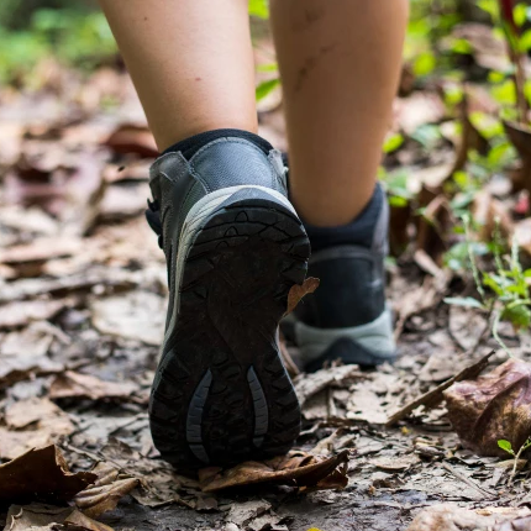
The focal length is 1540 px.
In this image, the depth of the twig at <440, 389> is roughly 114.2 centimeters.
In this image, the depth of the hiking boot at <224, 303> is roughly 101.2 centimeters.
